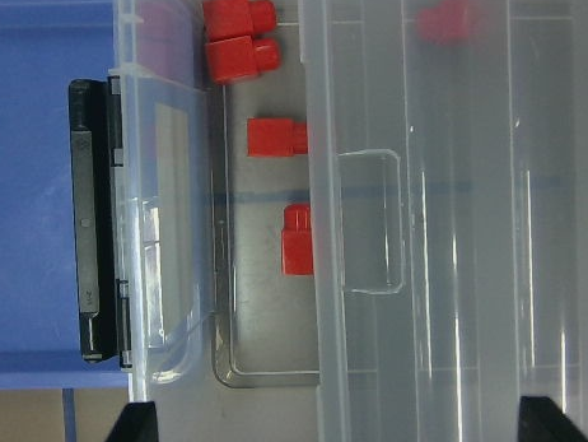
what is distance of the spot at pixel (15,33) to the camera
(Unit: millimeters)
496 mm.

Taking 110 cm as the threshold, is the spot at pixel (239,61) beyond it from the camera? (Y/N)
N.

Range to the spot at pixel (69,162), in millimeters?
508 mm.

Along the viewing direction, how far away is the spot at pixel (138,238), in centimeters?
34.6 cm.

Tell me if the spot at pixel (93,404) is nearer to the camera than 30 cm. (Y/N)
N.

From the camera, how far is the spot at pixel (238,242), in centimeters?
51.7 cm.

